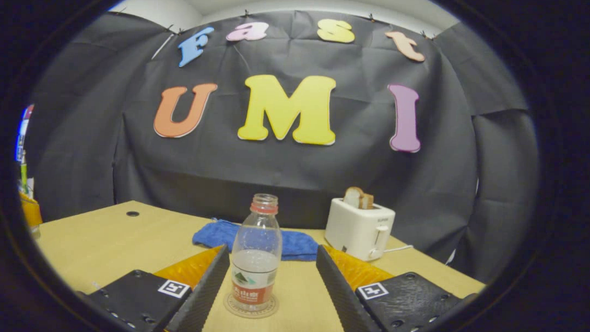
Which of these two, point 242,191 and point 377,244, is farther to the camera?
point 242,191

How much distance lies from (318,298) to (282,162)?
1.629ft

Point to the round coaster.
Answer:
[251, 307]

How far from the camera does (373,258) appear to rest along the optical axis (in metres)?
0.387

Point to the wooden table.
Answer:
[105, 238]

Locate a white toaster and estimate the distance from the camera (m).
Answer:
(359,228), 0.395 m

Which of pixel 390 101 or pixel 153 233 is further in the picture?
pixel 390 101

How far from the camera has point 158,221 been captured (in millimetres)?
469

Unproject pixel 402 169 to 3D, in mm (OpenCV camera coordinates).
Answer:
(425, 11, 592)

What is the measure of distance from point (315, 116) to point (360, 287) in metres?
0.619

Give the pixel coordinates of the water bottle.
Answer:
(255, 257)

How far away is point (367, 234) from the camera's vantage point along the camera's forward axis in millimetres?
386

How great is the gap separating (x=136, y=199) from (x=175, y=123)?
0.534 m

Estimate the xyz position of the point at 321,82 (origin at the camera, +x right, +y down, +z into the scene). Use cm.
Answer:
(11.4, -37.8, 62.4)

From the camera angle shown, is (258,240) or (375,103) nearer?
(258,240)

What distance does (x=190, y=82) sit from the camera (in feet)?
2.241

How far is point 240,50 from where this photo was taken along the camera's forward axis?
66.1cm

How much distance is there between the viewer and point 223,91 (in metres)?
0.660

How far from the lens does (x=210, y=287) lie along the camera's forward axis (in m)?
0.078

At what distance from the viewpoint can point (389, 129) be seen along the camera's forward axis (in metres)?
0.584

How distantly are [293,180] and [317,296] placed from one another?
439 millimetres
